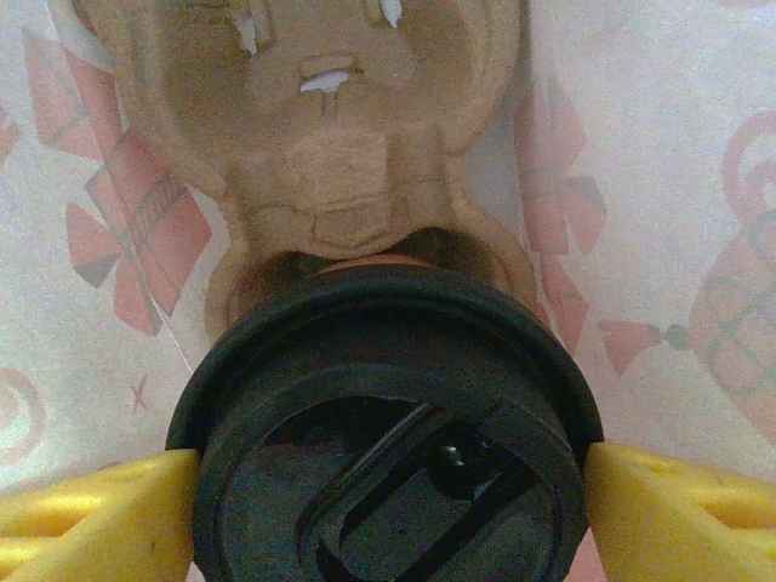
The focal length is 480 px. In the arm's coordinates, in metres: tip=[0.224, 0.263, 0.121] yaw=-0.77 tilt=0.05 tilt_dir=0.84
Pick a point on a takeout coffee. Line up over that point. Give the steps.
Takeout coffee: at (388, 450)
Going straight down, the gripper lands at: (394, 470)
Offset right in the picture ≈ -0.001 m
Offset up in the picture ≈ 0.014 m
Picture right, in the arm's axes = (cos(yaw), sin(yaw)) = (cos(-0.77), sin(-0.77)) = (0.718, -0.696)
Picture up, in the arm's axes = (-sin(yaw), cos(yaw)) = (0.696, 0.718)
Move = offset right × picture right + offset up × picture up = -0.001 × (0.718, -0.696) + 0.014 × (0.696, 0.718) = (0.009, 0.011) m
Target = tip + move = (0.224, 0.263) + (0.009, 0.011) = (0.233, 0.274) m
Distance to move = √(0.009² + 0.011²) = 0.014 m
Lined up before the move (within 0.02 m)? 0.014 < 0.02, so yes
